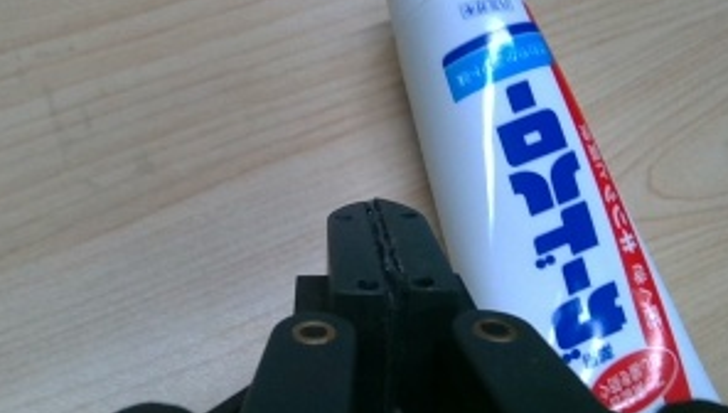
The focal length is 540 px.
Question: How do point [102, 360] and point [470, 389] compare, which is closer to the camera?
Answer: point [470, 389]

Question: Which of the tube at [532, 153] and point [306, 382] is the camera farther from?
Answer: the tube at [532, 153]

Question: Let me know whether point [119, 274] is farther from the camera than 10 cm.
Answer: yes

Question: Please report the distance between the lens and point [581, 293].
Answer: 12.9 cm

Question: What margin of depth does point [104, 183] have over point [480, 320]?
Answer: 7.6 cm

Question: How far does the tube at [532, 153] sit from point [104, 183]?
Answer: 11.9 cm

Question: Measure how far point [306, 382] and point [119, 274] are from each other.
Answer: 10.0 cm

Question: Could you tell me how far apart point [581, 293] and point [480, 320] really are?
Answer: 6.4 cm

